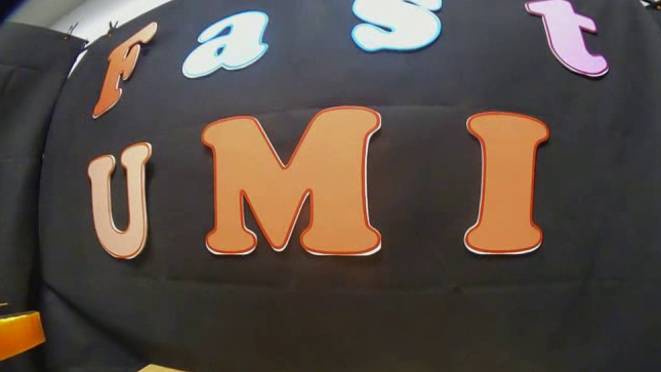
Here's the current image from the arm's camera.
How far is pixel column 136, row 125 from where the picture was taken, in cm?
about 76.6 centimetres
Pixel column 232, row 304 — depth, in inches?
about 27.1 inches
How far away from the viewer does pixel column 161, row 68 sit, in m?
about 0.775 metres
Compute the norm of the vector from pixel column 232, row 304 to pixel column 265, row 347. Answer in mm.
about 139 millimetres
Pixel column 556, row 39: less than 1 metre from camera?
yes
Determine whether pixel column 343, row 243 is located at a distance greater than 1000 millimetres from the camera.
no
